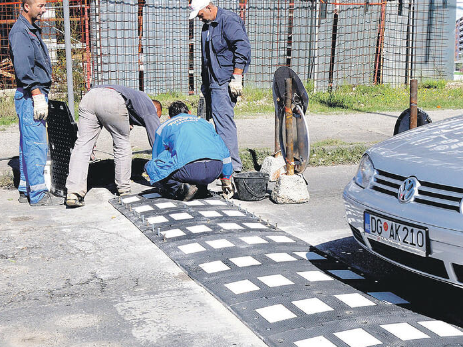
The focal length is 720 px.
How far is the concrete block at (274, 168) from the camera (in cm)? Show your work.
Opposite edges: (272, 156), (272, 181)
Real size ≈ 28.5 cm
Size in pixels = 181 − 156 = 25 px
Depth = focal length × real size / size in pixels = 720 × 28.5 / 25 = 820.8 cm
